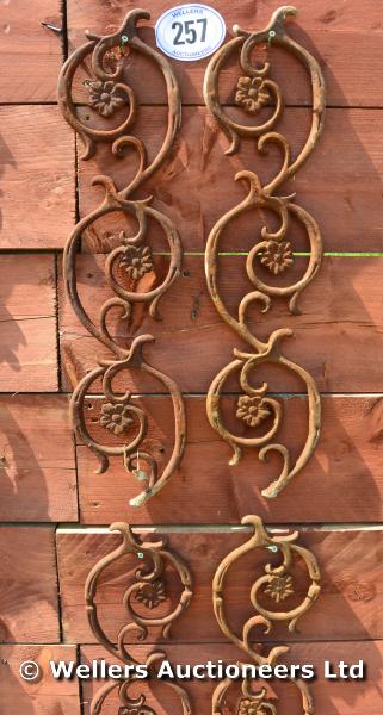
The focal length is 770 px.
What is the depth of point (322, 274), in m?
0.786
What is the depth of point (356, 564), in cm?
81.8
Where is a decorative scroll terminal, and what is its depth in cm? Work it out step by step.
Location: (123, 253)
Edge pixels: (127, 17), (134, 503)
Size in the image = sqrt((134 - 127)**2 + (503 - 17)**2) = 486 px
Actual size ~ 49.0 cm
Depth = focal length * actual size / size in the image = 770 * 49.0 / 486 = 77.6 cm
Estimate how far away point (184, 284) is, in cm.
78.5
